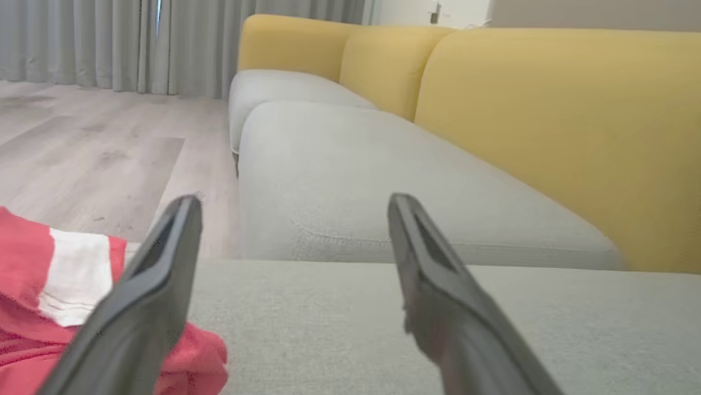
ok so pixel x=149, y=92 and pixel x=337, y=101, which one is further away from the camera in this shot
=> pixel x=149, y=92
Pixel x=12, y=3 — depth? Give it in m. Leave out the unit.
=> 2.93
what is distance of pixel x=109, y=22 to the camera
Give it in m. Leave out the unit.
=> 3.14
Distance of pixel x=109, y=22 relative to pixel x=12, y=3? Give it in m. Leave out the unit.
=> 0.66
Estimate depth: pixel x=642, y=213. Give it in m. Leave out the unit.
=> 0.82
